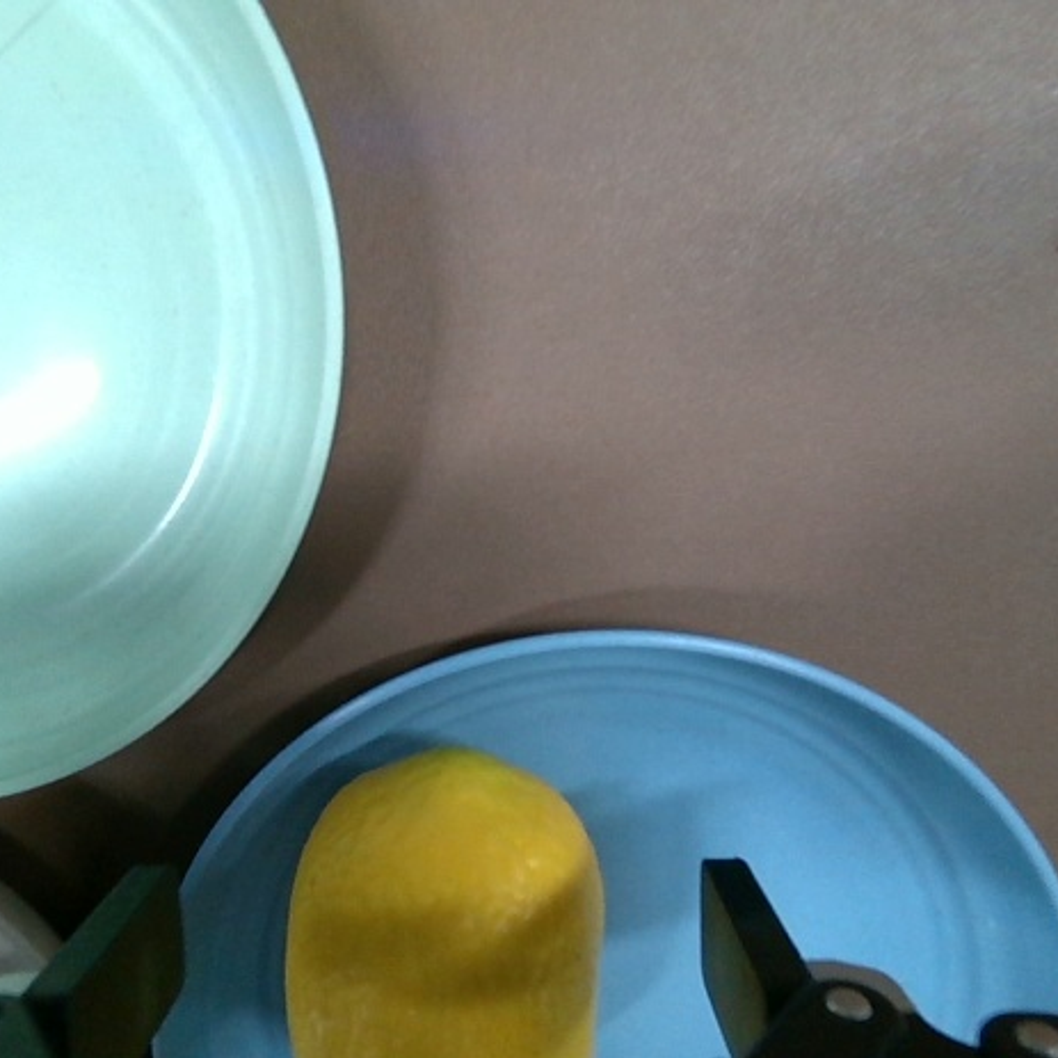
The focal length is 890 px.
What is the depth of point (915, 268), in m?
0.170
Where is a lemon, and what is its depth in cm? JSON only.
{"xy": [446, 885], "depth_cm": 14.8}
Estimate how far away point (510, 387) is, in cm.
17.8
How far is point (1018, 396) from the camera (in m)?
0.174
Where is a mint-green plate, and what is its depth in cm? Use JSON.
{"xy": [55, 295], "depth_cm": 16.4}
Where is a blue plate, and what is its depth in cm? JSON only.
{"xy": [695, 748], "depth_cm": 17.9}
